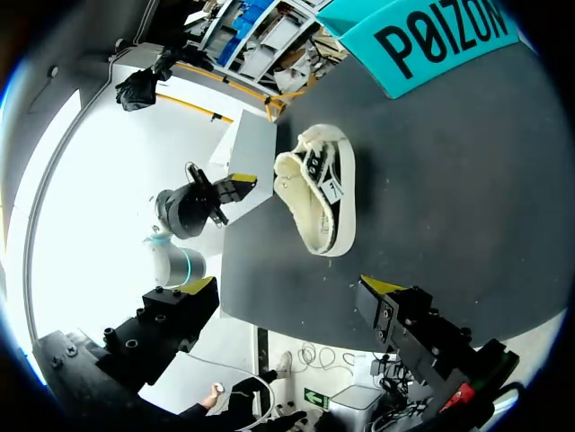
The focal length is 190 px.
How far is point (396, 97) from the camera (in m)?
0.256
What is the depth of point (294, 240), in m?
0.408
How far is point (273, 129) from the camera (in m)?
0.617
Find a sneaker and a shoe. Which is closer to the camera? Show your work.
Sneaker: pixel (314, 184), depth ≈ 26.7 cm
Shoe: pixel (282, 369), depth ≈ 126.5 cm
Compare the depths: 26.7 < 126.5
Answer: sneaker
